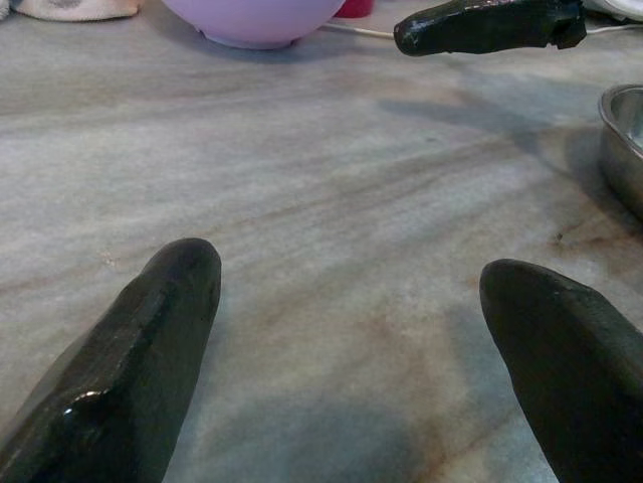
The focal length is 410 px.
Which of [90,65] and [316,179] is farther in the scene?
[90,65]

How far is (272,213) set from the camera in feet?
0.465

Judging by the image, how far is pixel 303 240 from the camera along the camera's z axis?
134 millimetres

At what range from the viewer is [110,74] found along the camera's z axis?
7.59 inches

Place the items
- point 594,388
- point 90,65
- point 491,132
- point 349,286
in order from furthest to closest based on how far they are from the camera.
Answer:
point 491,132, point 90,65, point 349,286, point 594,388

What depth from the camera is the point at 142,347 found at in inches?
2.39

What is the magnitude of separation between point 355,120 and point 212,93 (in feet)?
0.234

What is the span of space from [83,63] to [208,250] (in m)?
0.162

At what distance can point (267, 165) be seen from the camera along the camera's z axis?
0.531 ft

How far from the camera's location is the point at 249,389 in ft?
0.313

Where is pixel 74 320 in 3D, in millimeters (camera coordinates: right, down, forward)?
(-63, 20, 100)

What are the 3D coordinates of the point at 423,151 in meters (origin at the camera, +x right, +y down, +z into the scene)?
(0.047, -0.042, 0.192)

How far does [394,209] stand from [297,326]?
66 millimetres

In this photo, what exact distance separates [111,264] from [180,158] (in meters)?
0.056

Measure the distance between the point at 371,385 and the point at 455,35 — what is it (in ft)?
0.507

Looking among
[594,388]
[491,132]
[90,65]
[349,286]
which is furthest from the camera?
[491,132]

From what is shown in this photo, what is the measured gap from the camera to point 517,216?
16.6 centimetres

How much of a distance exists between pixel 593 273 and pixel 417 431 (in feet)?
0.328

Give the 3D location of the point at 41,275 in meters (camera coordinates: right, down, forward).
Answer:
(-0.076, 0.010, 0.108)

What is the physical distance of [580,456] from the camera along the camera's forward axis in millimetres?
65

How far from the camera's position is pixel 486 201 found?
171 mm

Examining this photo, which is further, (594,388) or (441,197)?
(441,197)

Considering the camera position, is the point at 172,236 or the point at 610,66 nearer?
the point at 172,236
